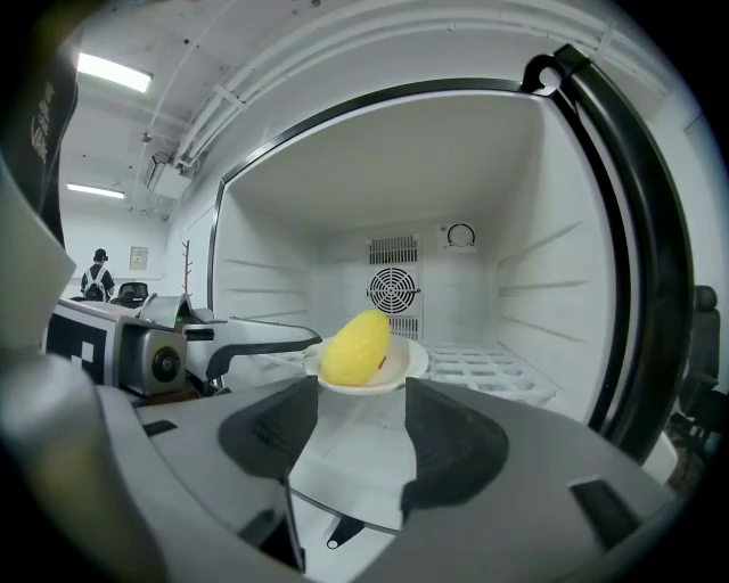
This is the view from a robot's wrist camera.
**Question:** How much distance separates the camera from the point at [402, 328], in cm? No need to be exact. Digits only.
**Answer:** 30

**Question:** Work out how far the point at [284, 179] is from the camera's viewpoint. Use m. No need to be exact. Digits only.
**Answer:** 0.18

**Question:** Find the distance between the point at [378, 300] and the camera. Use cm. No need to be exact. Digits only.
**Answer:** 31

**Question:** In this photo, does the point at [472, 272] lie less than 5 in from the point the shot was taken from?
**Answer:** nope

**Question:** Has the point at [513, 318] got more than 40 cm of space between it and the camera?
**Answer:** nope

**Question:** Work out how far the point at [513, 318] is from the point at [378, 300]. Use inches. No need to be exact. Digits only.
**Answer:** 8

